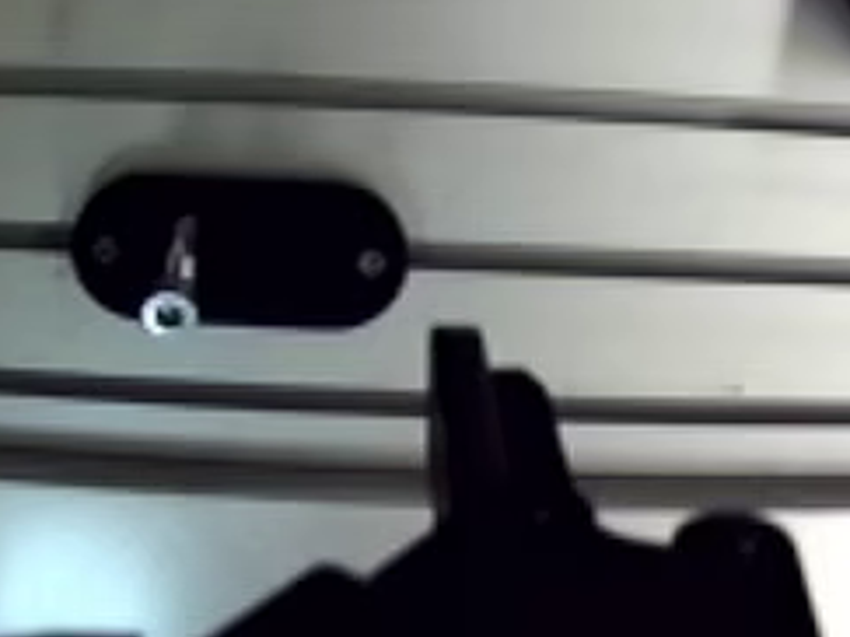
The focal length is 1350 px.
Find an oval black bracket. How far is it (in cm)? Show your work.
Position in the image: (201, 250)
Endpoints: (71, 250), (406, 262)
Size in the image = sqrt((406 - 71)^2 + (262 - 250)^2) = 335 px
True size: about 10.4 cm
Distance = focal length * true size / size in the image = 1350 * 10.4 / 335 = 41.9 cm
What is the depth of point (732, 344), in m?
0.427
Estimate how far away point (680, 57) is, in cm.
40.6
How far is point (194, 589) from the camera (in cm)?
43.8
